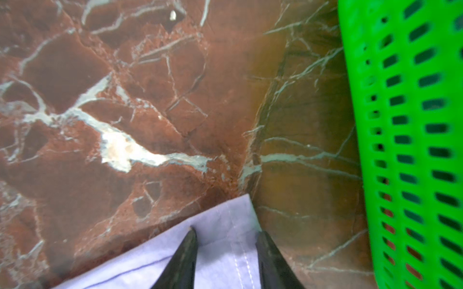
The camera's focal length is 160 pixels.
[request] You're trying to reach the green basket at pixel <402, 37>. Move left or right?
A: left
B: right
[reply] B
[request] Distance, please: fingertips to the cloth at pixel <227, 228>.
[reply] 0.006 meters
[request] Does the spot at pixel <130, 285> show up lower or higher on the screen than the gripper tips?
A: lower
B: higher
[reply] A
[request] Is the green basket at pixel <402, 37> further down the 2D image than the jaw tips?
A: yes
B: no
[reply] B
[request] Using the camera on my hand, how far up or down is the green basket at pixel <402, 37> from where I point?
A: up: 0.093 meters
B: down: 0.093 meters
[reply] A
